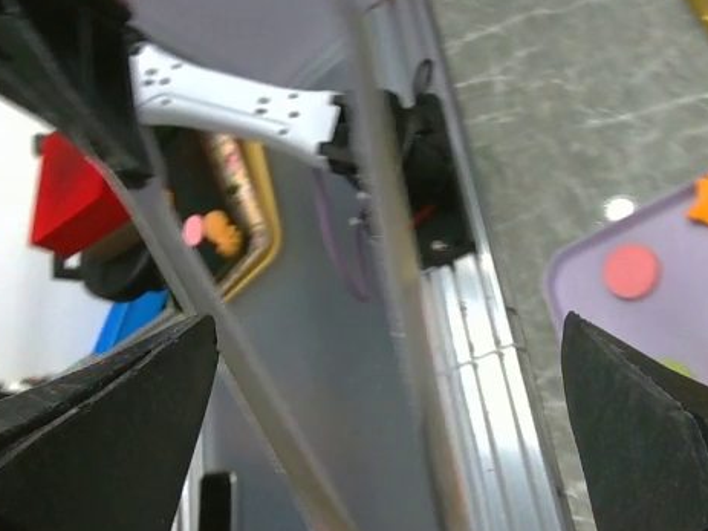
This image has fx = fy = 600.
When point column 433, row 256 and point column 19, row 288 are compared by camera distance, the farther is point column 19, row 288.
The 3D distance between point column 74, row 267 and the marble table at column 565, row 86 comes to 39.2 inches.
Of point column 525, row 14 and point column 74, row 267, nearest the camera position is point column 525, row 14.
The marble table at column 565, row 86 is at a depth of 21.8 inches.
The image puts point column 132, row 244 at a depth of 43.2 inches.
Seen from the camera, point column 607, row 97 lies at a depth of 20.5 inches.
As far as I can tell, point column 695, row 136 is 18.0 inches from the camera.
